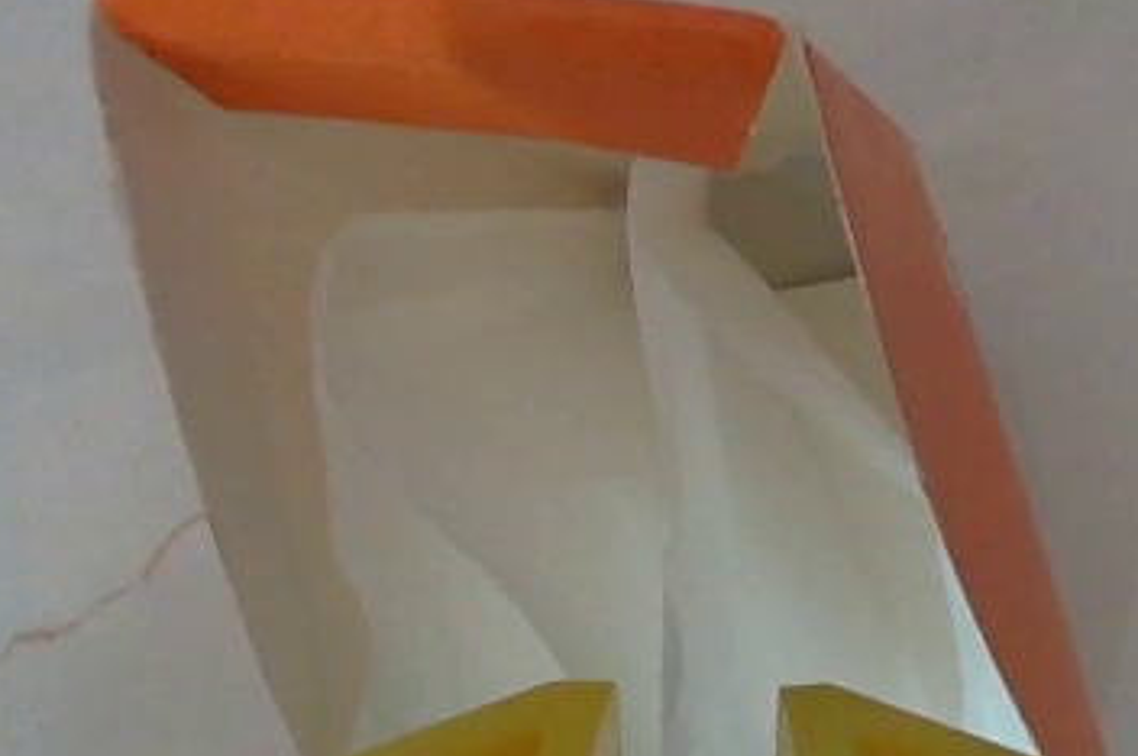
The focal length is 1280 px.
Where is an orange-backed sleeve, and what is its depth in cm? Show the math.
Location: (612, 72)
Edge pixels: (106, 13), (764, 93)
Size in the image = √((764 - 106)² + (93 - 13)²) = 663 px
Physical size ≈ 4.9 cm
Distance = focal length · physical size / size in the image = 1280 · 4.9 / 663 = 9.5 cm
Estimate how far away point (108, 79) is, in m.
0.09
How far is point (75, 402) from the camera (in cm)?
22.0
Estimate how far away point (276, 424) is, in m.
0.10
